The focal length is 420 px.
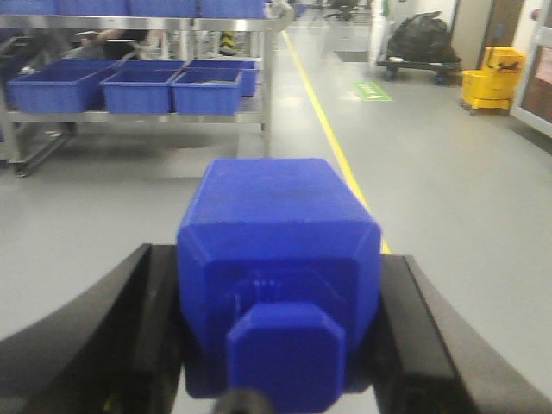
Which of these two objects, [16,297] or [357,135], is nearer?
[16,297]

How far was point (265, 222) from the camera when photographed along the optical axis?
89 mm

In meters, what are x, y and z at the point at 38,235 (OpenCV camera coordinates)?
(-1.053, 0.223, 1.988)

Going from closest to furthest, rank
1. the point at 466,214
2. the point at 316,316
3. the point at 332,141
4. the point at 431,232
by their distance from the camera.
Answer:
the point at 316,316 < the point at 431,232 < the point at 466,214 < the point at 332,141

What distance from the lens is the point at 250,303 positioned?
0.277ft

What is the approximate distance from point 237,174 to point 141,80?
281.1 cm

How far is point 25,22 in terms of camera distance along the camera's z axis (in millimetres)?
2132

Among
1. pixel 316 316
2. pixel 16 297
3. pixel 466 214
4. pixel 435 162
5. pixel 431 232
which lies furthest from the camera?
pixel 435 162

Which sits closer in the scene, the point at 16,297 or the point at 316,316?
the point at 316,316

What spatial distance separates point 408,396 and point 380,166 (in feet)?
8.91

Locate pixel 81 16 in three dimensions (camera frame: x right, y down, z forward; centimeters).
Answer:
(-91.2, -84.6, 212.4)

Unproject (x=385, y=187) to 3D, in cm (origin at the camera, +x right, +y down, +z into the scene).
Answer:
(68.3, -0.1, 243.4)

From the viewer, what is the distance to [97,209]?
2.21 m

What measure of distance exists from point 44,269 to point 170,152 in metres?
1.26

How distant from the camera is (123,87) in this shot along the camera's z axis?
2224 millimetres

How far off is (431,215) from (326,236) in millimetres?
2243

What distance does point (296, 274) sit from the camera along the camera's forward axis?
0.272ft

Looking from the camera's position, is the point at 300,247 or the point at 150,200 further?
the point at 150,200

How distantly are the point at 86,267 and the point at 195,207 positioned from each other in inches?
73.61

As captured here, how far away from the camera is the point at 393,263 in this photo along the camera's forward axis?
10.6 cm

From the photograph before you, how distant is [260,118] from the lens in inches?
93.26

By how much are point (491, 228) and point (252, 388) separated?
2256 millimetres

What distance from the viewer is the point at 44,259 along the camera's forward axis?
6.039 ft
